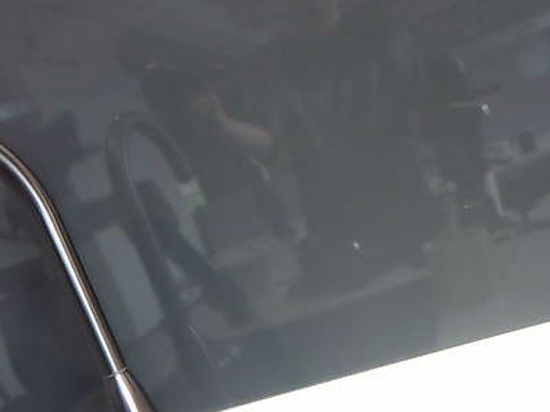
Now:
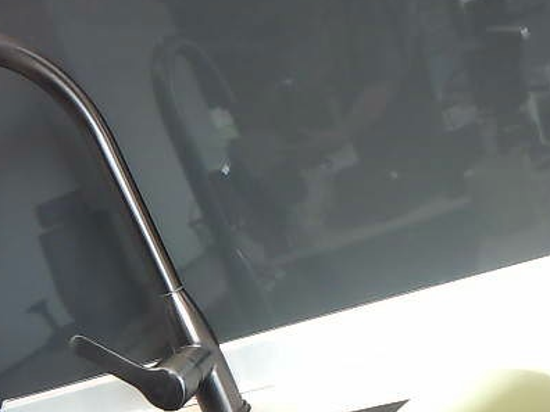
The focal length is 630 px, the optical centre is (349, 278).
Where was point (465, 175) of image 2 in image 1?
[423, 250]
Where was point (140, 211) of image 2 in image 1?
[84, 289]
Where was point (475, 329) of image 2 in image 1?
[436, 408]
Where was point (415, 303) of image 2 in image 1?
[374, 380]
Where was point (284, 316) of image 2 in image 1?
[237, 395]
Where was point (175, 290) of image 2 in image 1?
[119, 371]
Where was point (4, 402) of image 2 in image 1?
out of view
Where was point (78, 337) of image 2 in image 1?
out of view
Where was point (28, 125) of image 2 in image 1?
out of view
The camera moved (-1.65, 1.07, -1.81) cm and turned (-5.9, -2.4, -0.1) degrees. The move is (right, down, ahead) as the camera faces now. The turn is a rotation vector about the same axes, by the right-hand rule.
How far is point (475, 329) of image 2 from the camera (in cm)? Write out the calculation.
Same point in image 1: (436, 408)
Lens distortion: small
With the camera's turn undone = (436, 408) rotated by (5.9, 2.4, 0.1) degrees = (461, 342)
Shift in x = 461 − 475 = -14 px
Pixels from centre = 461 − 349 = 112 px
Depth = (focal length × move right − pixels from centre × move ahead) / shift = (630 × (-1.65) − 112 × (-1.81)) / (-14) = (-1039.5 − (-202.72)) / (-14) = -836.78 / (-14) = 59.8 cm
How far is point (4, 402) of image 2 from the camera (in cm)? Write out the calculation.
Same point in image 1: out of view, so can't triangulate
Estimated depth ≈ 78.6 cm
